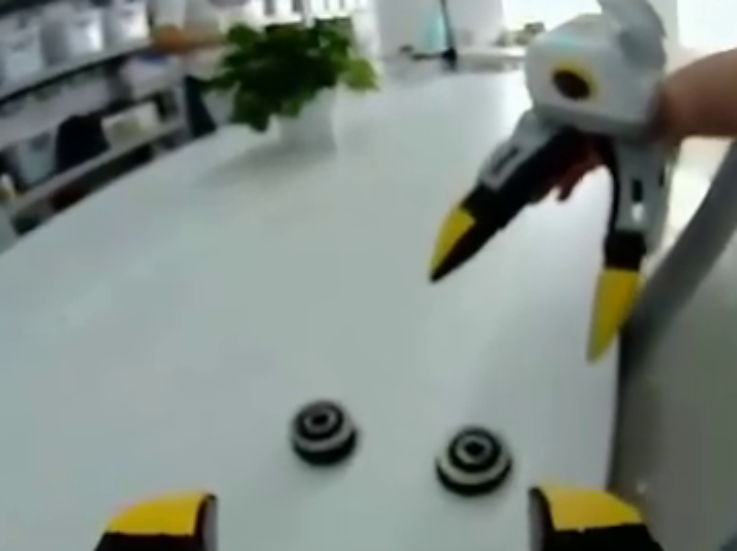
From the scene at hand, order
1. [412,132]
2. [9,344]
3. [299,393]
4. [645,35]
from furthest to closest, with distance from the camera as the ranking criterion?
[412,132]
[9,344]
[299,393]
[645,35]

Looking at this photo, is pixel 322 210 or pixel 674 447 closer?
pixel 674 447

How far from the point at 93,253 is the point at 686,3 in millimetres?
5692

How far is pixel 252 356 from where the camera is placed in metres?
0.359

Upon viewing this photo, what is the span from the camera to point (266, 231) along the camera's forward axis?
0.576 metres

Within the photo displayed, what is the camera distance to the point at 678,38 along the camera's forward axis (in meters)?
3.524

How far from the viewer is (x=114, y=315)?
1.474 ft

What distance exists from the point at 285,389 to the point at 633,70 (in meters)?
0.310

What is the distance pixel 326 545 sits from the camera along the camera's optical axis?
0.209m

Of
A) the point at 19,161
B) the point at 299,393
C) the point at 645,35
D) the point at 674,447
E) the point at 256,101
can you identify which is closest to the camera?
the point at 645,35

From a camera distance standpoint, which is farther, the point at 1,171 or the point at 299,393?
the point at 1,171

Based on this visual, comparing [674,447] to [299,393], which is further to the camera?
[674,447]

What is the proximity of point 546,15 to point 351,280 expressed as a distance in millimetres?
5247

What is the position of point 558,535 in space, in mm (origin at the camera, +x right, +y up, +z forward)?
(42, -56, 77)

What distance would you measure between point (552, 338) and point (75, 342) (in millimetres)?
488

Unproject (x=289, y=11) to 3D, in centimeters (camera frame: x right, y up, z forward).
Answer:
(-65.2, 221.0, 313.9)

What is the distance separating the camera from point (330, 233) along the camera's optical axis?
537mm

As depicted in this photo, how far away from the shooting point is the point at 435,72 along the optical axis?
1862 mm

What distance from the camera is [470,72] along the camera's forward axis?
5.690 ft

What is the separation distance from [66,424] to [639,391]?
0.559 metres

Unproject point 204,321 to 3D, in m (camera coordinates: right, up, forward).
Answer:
(-0.163, -0.045, 0.414)

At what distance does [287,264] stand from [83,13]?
2.164 metres

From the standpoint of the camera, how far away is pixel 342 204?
24.12 inches
